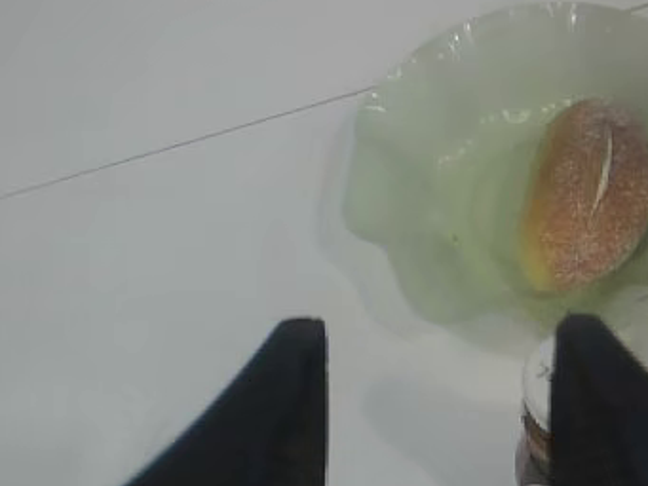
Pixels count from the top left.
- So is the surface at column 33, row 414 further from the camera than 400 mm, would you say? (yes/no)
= Yes
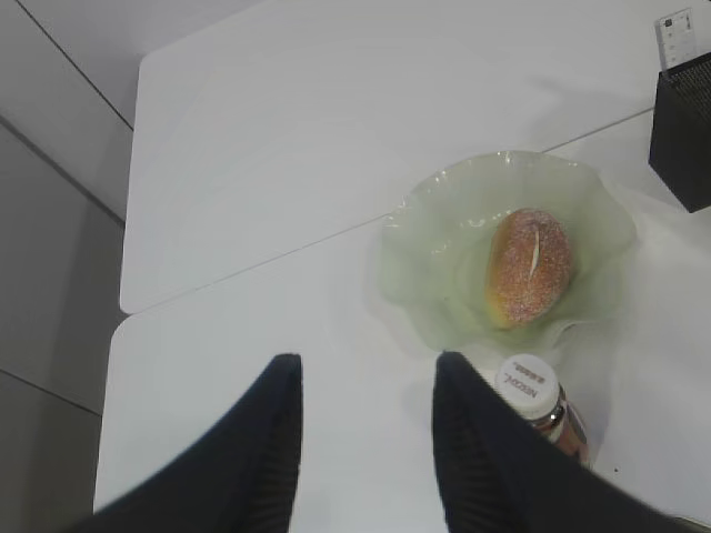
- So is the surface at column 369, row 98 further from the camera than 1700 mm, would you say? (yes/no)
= No
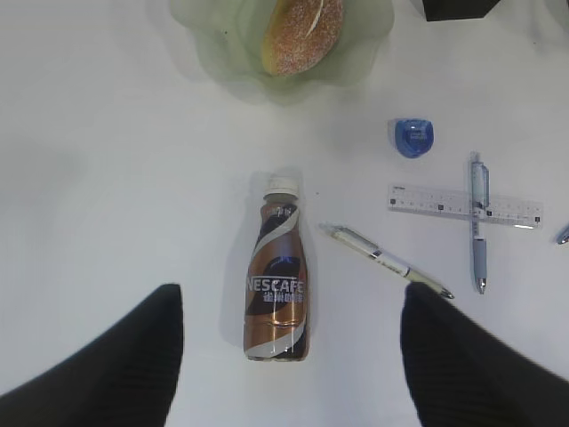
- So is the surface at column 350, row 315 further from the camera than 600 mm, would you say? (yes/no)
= No
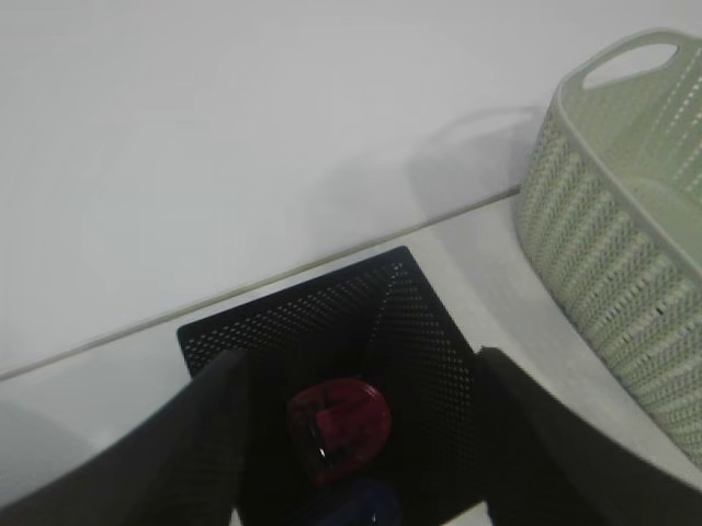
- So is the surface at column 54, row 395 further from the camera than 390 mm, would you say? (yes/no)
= No
